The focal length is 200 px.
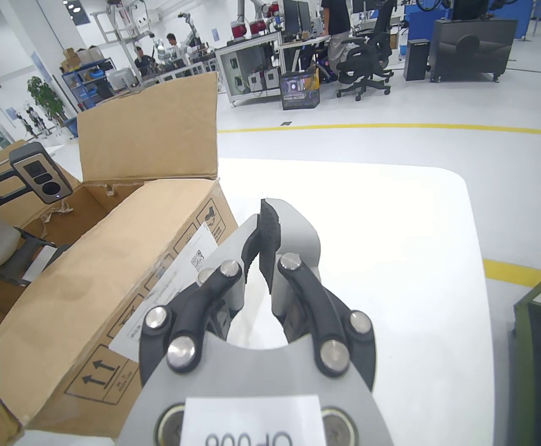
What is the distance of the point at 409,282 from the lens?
24.8 cm

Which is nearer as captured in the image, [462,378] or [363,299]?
[462,378]

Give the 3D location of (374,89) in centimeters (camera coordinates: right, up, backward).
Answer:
(145.4, 168.2, -254.2)

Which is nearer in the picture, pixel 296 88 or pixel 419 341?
pixel 419 341

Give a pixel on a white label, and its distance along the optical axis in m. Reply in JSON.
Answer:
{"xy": [177, 262], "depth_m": 0.186}

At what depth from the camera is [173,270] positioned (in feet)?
0.60

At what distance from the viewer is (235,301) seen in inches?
3.24

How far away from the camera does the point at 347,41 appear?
88.62 inches

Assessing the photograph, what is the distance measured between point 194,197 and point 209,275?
145 millimetres

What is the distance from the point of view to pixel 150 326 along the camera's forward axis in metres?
0.06

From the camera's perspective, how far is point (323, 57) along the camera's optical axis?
281.5 centimetres

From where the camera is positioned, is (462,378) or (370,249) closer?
(462,378)

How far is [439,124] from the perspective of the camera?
1616mm

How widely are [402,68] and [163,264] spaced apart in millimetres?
4185

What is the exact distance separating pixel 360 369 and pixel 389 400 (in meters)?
0.20

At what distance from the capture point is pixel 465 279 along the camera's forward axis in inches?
9.07

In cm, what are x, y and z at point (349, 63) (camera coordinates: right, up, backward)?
(105.7, 189.7, -237.2)

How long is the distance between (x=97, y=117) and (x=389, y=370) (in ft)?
1.67
